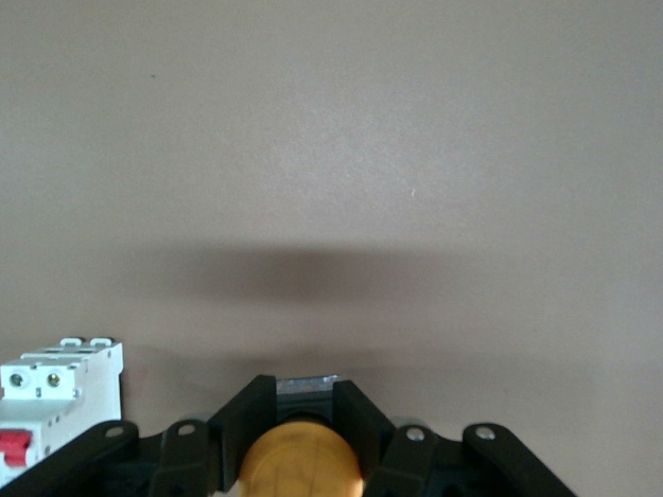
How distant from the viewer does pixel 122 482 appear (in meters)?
0.099

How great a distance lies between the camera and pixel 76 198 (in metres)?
0.226

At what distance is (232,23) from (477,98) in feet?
0.448

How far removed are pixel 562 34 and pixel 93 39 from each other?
0.250 meters

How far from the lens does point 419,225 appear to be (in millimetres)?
224

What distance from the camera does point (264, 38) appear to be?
21.8cm

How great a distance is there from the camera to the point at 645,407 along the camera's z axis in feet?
0.755

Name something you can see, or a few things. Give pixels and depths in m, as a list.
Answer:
- yellow button (302,461): 0.125 m

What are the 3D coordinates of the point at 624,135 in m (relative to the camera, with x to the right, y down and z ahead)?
(0.158, -0.061, 0.218)

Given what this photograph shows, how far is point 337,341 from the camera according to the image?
230mm

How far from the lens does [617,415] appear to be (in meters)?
0.231

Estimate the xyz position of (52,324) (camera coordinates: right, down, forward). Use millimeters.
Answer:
(-158, 43, 232)

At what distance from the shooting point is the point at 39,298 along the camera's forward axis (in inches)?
9.08

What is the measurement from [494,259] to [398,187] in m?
0.067

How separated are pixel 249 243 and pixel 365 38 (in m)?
0.126
